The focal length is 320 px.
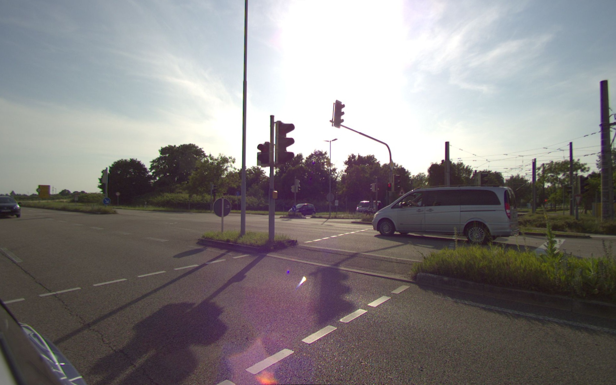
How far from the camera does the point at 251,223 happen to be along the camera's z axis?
19.2 m

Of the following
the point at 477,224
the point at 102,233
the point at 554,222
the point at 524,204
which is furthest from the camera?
the point at 102,233

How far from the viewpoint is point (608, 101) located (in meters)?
22.7

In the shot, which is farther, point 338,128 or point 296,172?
point 296,172

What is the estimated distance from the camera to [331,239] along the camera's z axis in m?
10.7

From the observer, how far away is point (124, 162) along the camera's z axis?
7676cm

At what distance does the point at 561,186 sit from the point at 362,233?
53.0m

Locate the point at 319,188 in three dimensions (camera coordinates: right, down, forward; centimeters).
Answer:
(349, -66, 6862)

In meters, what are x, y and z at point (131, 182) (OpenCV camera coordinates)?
(-39.26, -2.08, 72.96)

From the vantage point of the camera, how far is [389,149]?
21.6m

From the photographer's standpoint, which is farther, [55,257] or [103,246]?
[103,246]

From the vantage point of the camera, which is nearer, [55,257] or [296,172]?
[55,257]

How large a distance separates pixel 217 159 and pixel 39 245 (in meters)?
42.8

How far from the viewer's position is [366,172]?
66000 mm

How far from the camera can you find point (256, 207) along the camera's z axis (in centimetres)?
5898

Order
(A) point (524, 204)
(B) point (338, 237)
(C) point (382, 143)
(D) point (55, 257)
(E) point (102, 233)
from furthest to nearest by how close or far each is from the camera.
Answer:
(C) point (382, 143), (E) point (102, 233), (B) point (338, 237), (A) point (524, 204), (D) point (55, 257)

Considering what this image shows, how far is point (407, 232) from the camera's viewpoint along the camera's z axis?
39.2 feet

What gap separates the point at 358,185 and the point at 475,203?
180 feet

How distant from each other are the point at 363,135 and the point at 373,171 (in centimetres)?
5425

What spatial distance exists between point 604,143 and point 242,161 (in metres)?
27.0

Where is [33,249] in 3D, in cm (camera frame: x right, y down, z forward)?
(-761, 159, 902)

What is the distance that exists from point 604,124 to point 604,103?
1.45 metres

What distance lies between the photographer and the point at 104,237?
11.6m
